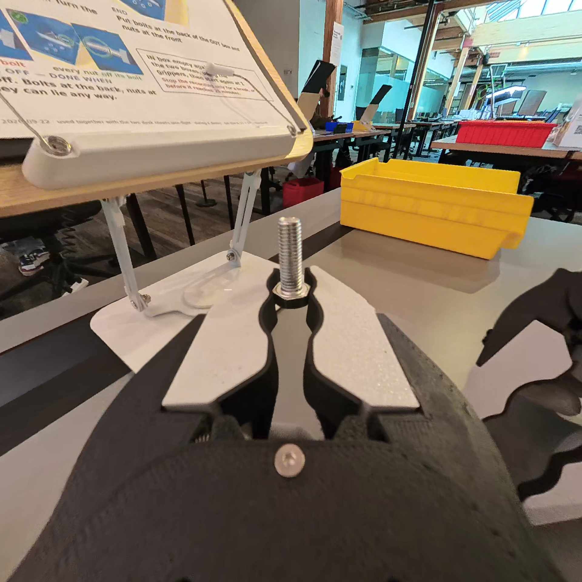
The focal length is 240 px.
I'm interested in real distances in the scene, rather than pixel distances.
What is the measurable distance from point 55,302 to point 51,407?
167 millimetres

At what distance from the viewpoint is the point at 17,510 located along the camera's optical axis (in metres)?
0.146

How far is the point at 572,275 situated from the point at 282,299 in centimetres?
16.4

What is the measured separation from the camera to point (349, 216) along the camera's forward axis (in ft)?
1.583

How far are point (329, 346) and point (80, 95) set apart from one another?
0.705 ft

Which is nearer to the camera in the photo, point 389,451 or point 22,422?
point 389,451

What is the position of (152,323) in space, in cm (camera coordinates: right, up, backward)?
(-15.2, -3.6, -26.9)

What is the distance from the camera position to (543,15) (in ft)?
15.135

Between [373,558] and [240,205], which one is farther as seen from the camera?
[240,205]

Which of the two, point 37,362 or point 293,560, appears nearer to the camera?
point 293,560

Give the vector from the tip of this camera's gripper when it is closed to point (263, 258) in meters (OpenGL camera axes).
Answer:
(-0.045, 0.042, -0.255)

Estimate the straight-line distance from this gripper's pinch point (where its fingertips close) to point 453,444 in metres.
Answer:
0.105

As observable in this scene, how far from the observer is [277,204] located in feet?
9.822

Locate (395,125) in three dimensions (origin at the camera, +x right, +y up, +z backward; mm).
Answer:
(1574, 2495, -3691)

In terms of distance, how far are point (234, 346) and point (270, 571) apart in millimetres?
51

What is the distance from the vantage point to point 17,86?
13.5cm

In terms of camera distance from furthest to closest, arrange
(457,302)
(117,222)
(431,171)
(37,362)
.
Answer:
(431,171)
(457,302)
(37,362)
(117,222)

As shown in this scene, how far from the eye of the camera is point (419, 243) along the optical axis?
445 mm

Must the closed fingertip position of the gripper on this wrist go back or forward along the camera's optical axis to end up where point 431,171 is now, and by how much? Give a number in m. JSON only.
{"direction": "forward", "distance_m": 0.386}

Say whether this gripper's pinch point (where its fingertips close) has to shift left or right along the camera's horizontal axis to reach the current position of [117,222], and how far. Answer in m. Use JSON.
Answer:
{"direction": "left", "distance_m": 0.129}

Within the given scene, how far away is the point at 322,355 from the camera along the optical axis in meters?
0.077

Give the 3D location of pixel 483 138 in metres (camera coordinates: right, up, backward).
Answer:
(1.080, 0.852, -1.366)

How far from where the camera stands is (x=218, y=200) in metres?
3.075

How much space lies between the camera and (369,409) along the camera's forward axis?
62mm

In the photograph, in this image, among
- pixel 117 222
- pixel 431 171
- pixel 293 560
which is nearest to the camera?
pixel 293 560

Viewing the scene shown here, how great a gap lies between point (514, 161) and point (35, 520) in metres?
2.003

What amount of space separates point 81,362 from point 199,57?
307 mm
